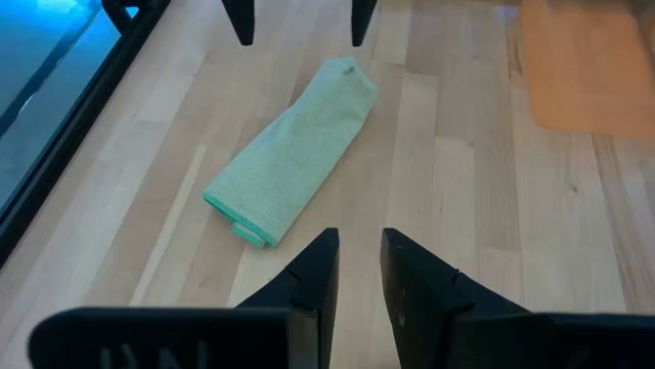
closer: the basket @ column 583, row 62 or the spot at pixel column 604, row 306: spot at pixel column 604, row 306
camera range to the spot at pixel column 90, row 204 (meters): 0.370
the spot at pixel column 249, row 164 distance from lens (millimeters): 358
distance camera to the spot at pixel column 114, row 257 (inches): 13.5
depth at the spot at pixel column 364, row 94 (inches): 15.8
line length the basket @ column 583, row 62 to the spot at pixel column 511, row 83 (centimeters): 11.9
